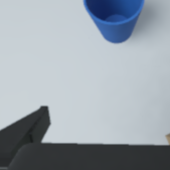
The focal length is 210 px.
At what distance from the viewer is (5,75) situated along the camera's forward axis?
0.36 metres

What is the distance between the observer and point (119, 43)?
332mm

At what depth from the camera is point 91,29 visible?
345 mm

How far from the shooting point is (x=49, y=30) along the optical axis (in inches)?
14.09
